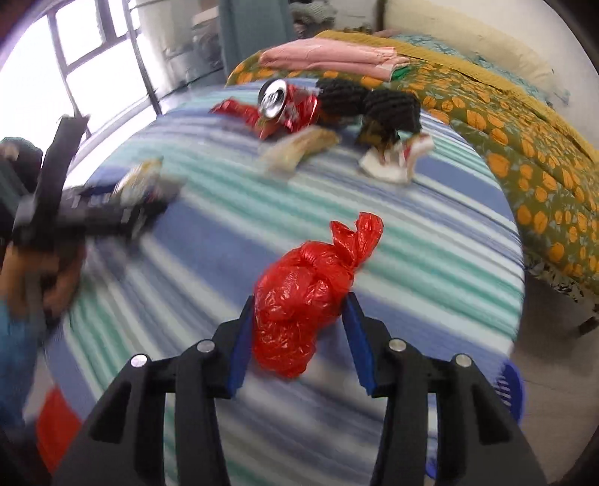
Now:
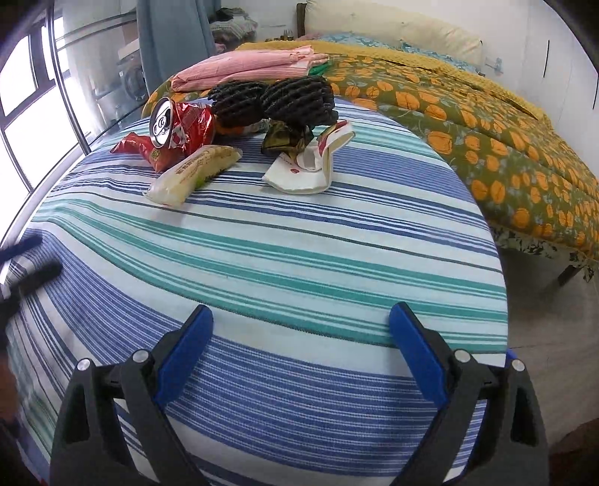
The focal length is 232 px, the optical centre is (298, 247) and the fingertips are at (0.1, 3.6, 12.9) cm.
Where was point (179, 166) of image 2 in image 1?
[293, 139]
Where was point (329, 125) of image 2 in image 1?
[413, 133]
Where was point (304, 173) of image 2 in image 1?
[390, 167]
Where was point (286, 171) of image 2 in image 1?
[376, 162]
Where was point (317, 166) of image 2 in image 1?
[400, 164]
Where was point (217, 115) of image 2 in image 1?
[322, 103]
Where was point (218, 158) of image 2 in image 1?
[322, 139]
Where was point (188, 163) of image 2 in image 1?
[301, 137]
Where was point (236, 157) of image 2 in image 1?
[335, 140]
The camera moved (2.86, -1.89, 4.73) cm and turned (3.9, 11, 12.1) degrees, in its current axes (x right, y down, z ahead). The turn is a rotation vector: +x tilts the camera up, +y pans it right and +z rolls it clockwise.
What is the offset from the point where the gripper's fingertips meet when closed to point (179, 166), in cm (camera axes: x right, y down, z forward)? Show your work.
Same point in image 1: (293, 139)
Lens distortion: too large to triangulate
Depth by eye ≈ 15.4 cm
Right of the camera ≈ -9.3 cm
Down from the camera ≈ -6.3 cm
Offset = (right, down, depth) - fingertips = (-9.3, -6.3, 15.4) - (0.1, 3.6, 12.9) = (-9.4, -9.9, 2.5) cm
Would the fingertips close on that exact spot? no
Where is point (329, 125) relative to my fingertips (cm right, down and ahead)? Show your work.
Same point in image 1: (413, 133)
Lens distortion: too large to triangulate
Depth by eye ≈ 17.4 cm
Right of the camera ≈ 2.6 cm
Down from the camera ≈ -10.3 cm
Offset = (right, down, depth) - fingertips = (2.6, -10.3, 17.4) - (0.1, 3.6, 12.9) = (2.5, -13.9, 4.5) cm
Would the fingertips close on that exact spot? no
